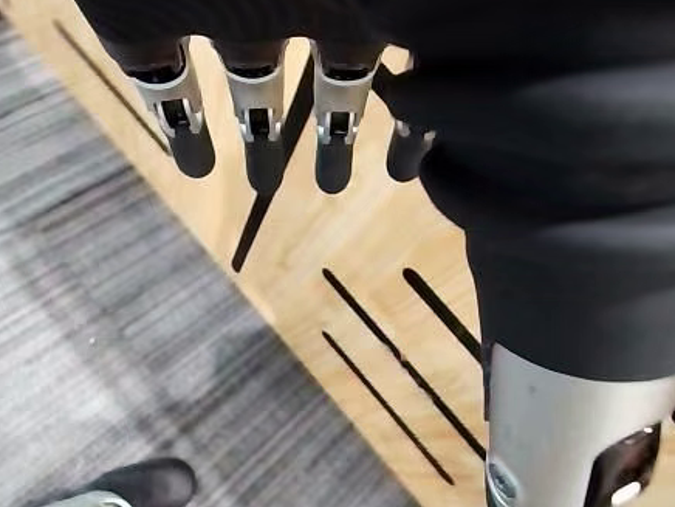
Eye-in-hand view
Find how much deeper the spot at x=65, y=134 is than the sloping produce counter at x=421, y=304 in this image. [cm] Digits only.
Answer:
32.5
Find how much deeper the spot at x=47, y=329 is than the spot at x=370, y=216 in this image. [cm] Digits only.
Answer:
23.0
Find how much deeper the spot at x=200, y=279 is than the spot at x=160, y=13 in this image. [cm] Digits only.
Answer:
54.1
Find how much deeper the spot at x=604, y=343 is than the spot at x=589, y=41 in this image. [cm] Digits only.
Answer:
2.2
